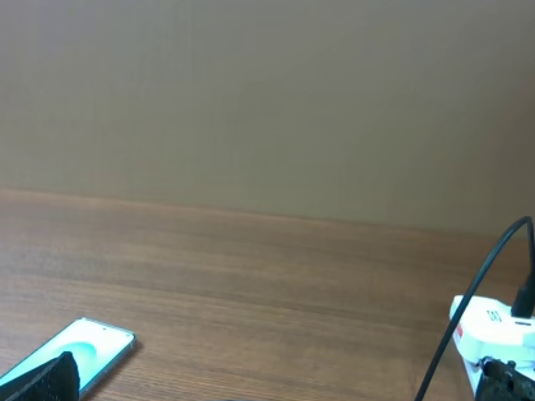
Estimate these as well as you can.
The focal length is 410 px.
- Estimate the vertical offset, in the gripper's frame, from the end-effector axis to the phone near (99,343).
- Down 16.9 cm
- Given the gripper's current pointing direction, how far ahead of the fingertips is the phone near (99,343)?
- About 21.1 cm
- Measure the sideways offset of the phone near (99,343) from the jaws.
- Left 15.7 cm
